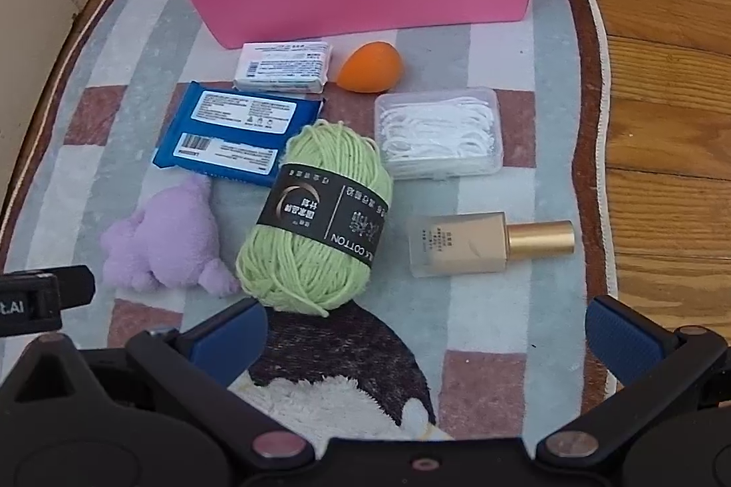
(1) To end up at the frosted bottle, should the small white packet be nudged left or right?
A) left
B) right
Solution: B)
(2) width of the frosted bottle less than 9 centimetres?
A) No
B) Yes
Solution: B)
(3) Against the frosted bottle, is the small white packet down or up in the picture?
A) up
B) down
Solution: A)
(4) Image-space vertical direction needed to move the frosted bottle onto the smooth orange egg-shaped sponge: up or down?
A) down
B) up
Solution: B)
